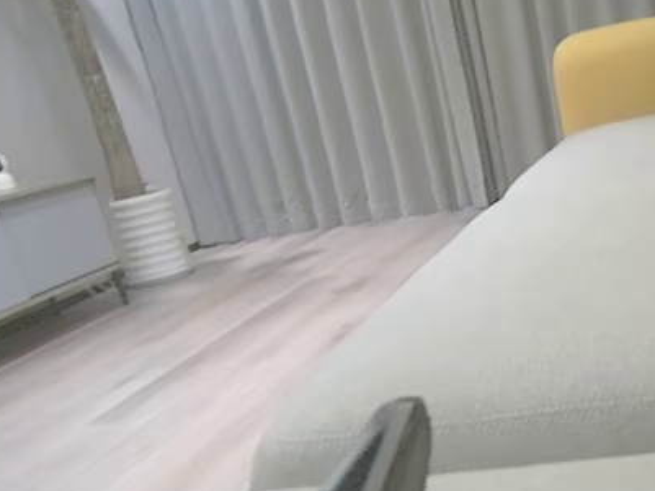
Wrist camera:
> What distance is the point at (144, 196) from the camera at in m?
3.79 m.
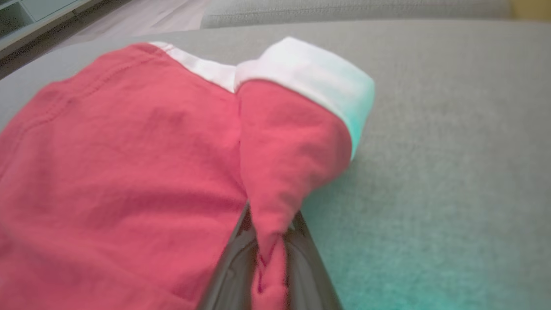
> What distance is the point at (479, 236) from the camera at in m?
0.08 m.
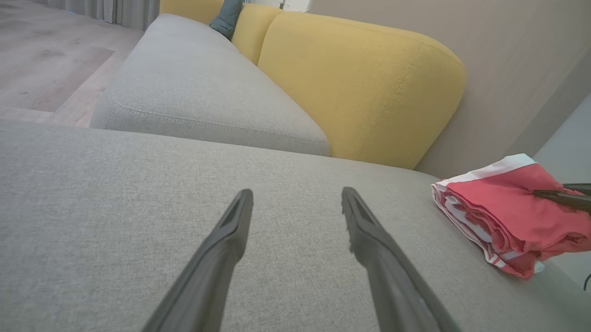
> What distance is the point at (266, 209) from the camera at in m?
0.23 m.
